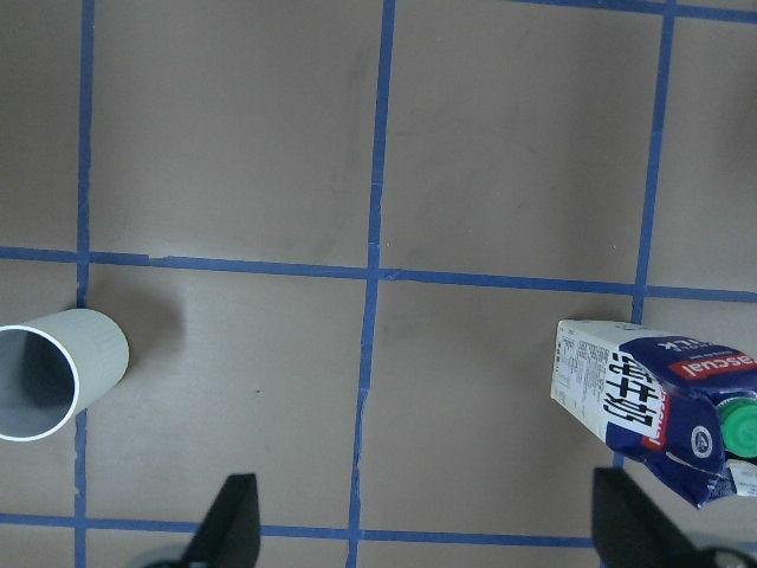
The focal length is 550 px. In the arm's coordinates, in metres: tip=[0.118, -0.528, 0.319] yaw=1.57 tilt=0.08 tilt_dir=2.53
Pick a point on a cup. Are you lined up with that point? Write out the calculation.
Cup: at (85, 361)
Spot straight below the gripper: (380, 332)
Offset right in the picture ≈ -0.216 m
Offset up in the picture ≈ -0.005 m
Picture right, in the arm's axes = (cos(yaw), sin(yaw)) = (cos(1.57), sin(1.57)) = (0.001, 1.000)
Picture up, in the arm's axes = (-sin(yaw), cos(yaw)) = (-1.000, 0.001)
Move = offset right × picture right + offset up × picture up = -0.216 × (0.001, 1.000) + (-0.005) × (-1.000, 0.001) = (0.005, -0.216) m
Target = tip + move = (0.118, -0.528) + (0.005, -0.216) = (0.123, -0.744) m
Distance to move = √(0.005² + (-0.216)²) = 0.216 m
Lined up (within 0.02 m)? 0.216 ≥ 0.02, so no
